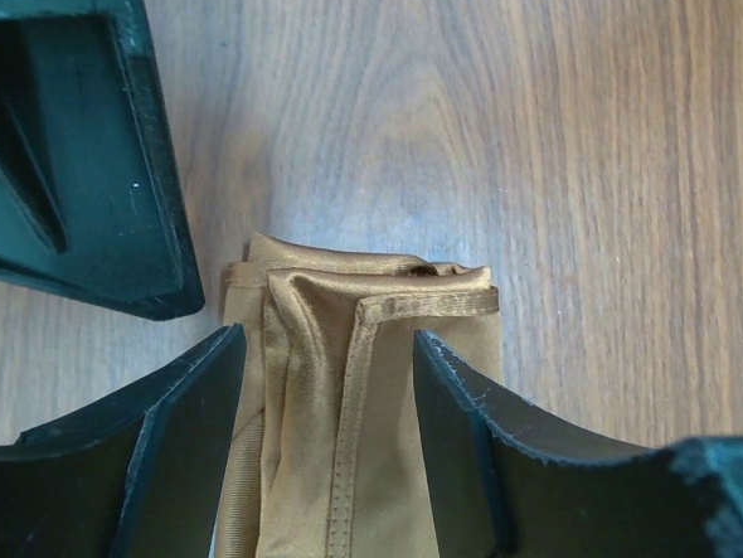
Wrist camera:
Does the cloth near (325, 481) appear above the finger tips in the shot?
Nope
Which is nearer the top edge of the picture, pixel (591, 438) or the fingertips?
The fingertips
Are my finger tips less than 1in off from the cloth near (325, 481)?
Nope
